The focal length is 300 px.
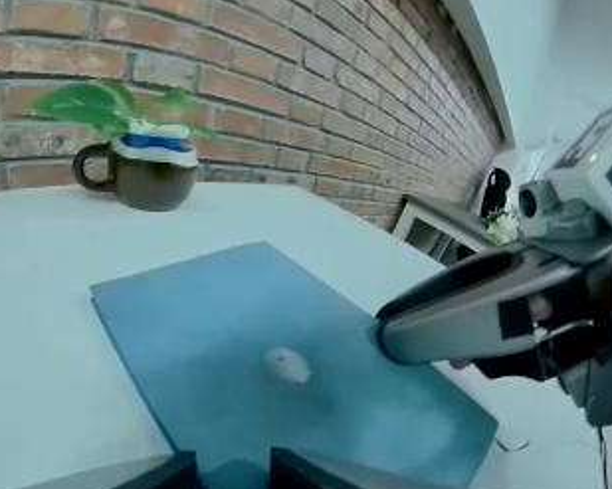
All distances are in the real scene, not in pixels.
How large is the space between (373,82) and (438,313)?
34.83 inches

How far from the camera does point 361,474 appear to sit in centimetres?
7.3

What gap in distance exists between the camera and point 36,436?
0.07 m

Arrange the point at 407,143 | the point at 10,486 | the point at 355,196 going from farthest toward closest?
1. the point at 407,143
2. the point at 355,196
3. the point at 10,486

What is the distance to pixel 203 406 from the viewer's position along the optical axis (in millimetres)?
106

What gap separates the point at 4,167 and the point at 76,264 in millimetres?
312

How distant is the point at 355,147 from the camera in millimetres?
945

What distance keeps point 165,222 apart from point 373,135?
861mm

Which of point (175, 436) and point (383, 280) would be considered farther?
point (383, 280)

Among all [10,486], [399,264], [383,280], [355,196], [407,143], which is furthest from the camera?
[407,143]

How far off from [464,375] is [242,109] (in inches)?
22.76

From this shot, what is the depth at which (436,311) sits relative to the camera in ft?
0.50

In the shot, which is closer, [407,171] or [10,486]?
[10,486]

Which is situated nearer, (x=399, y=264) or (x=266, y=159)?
(x=399, y=264)

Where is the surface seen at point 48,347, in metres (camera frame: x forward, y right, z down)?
(0.108, -0.127, 0.048)

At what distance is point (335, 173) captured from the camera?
3.057ft

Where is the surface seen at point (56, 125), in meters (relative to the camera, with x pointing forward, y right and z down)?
(0.338, -0.345, -0.193)

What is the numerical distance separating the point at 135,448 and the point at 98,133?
47.5 cm

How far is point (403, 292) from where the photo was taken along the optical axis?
32.6 cm

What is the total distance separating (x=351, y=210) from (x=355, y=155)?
0.708 feet

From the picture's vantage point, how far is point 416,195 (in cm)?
149.0

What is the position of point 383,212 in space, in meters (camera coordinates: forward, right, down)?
(1.335, 0.334, -0.140)

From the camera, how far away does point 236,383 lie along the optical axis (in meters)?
0.12
